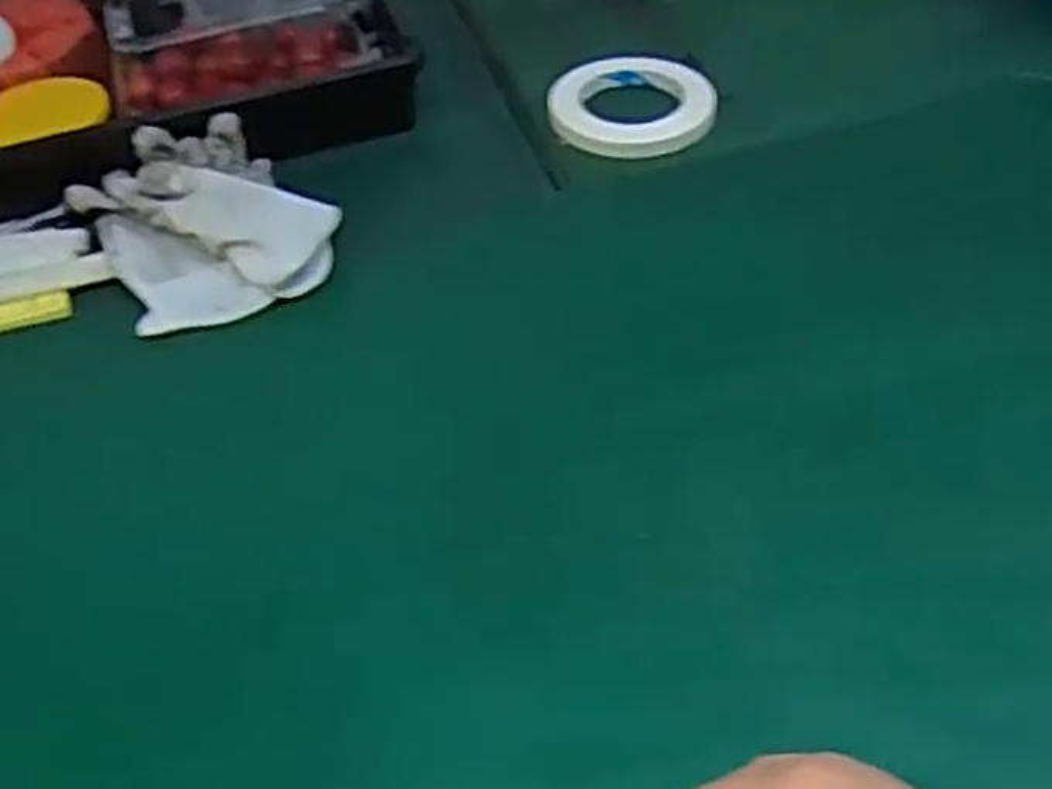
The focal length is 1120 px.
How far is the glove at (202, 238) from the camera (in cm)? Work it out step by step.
Endpoints: (135, 326), (341, 211)
Physical size ~ 15.2 cm
Size in the image = sqrt((341 - 135)**2 + (326 - 211)**2) = 236 px
Depth = focal length * physical size / size in the image = 1120 * 15.2 / 236 = 72.1 cm
